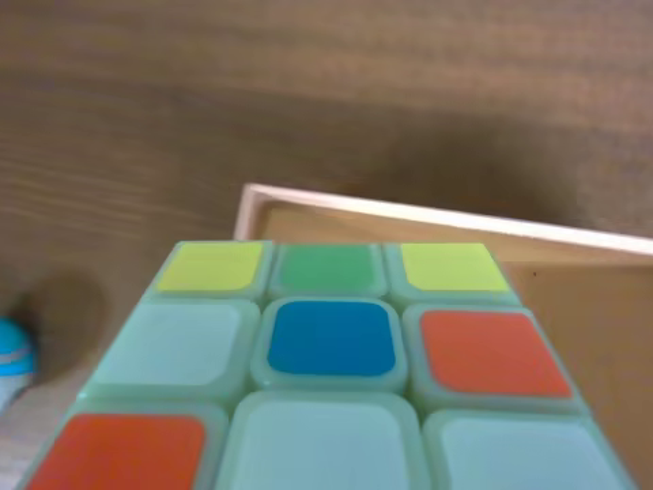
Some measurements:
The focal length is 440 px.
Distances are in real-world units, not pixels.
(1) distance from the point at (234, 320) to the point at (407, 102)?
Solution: ~0.230 meters
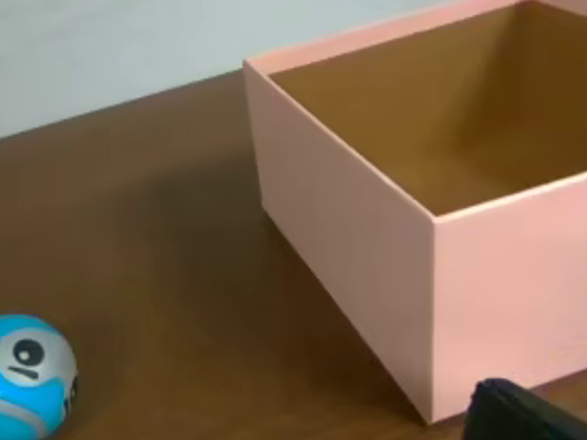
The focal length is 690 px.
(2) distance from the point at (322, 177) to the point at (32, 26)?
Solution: ~0.340 meters
